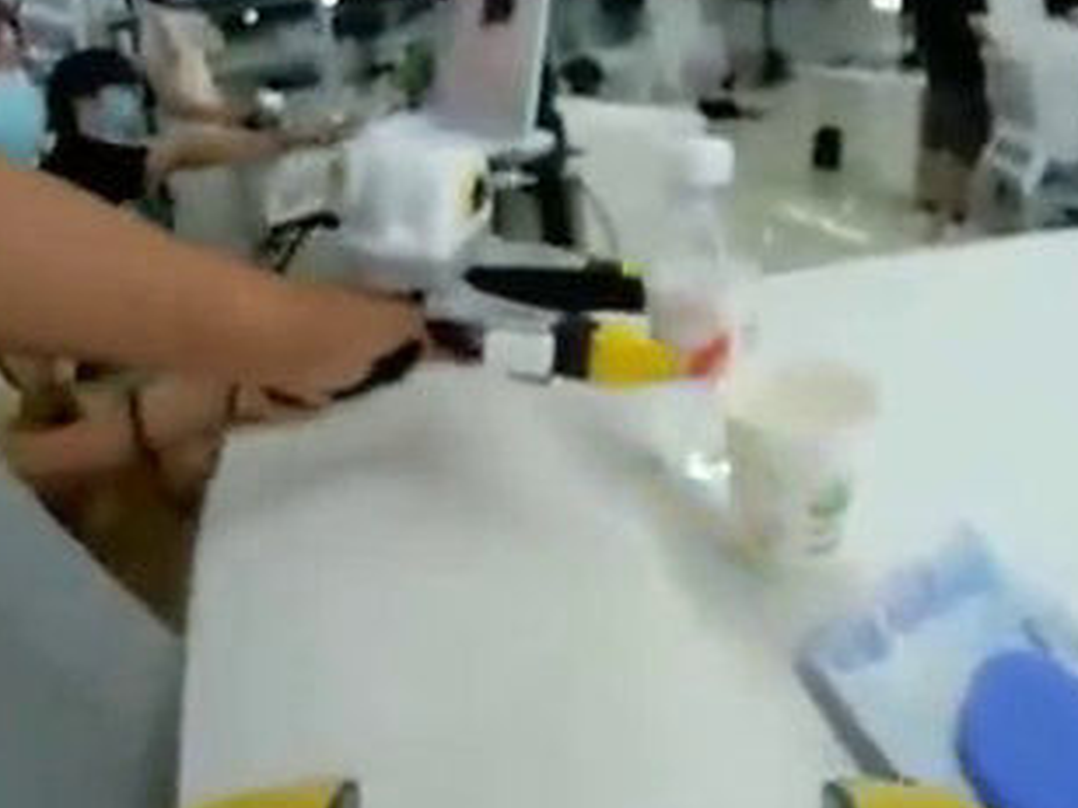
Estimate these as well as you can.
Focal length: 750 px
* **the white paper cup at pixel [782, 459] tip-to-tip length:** 9 cm
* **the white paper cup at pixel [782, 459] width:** 5 cm
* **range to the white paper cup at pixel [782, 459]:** 29 cm
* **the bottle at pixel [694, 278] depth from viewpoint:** 34 cm
